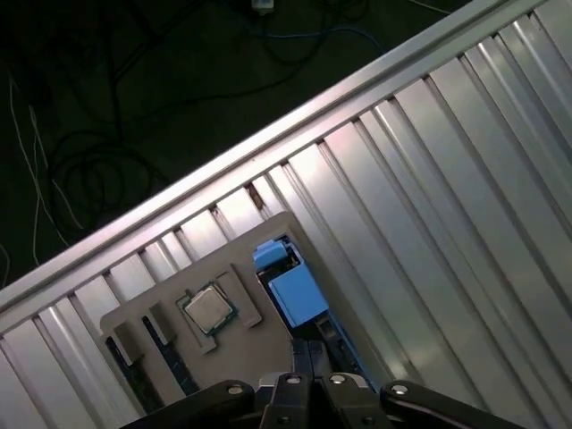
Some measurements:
How far is the surface at x=433, y=123 located from the surface at x=400, y=332?
(1) 2.5 in (2) 7.9 in (3) 4.5 in (4) 1.4 in
2
which one closer to camera, the surface at x=150, y=117 or the surface at x=351, y=241?
(1) the surface at x=150, y=117 (2) the surface at x=351, y=241
2
Range to the surface at x=400, y=332?
(1) 26.9 in (2) 112.3 in (3) 13.2 in (4) 55.0 in
3
which is deeper the surface at x=100, y=144 or the surface at x=433, y=123
(1) the surface at x=100, y=144 (2) the surface at x=433, y=123
1
Work out how far the surface at x=530, y=147 is from the camera's viewpoint.
(1) 26.2 in (2) 102.8 in (3) 51.9 in (4) 13.3 in
4
What depth would a depth sensor at the camera report for the surface at x=468, y=351?
(1) 26.0 in (2) 13.1 in
2
